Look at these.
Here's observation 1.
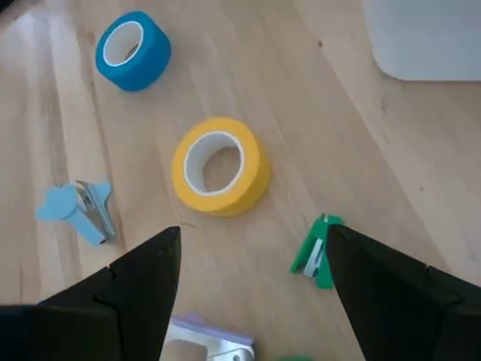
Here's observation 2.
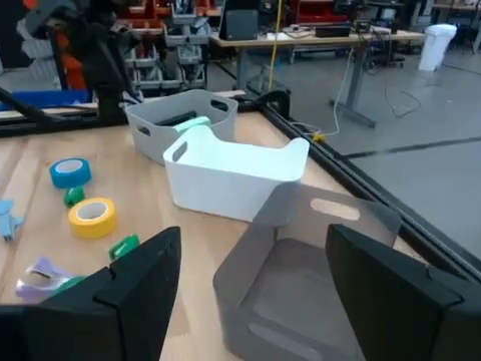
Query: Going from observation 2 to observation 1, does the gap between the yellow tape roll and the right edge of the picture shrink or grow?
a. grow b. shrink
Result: b
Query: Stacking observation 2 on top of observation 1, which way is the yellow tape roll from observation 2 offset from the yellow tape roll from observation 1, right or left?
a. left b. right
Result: a
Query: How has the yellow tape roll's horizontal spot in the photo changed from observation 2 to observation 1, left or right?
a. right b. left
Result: a
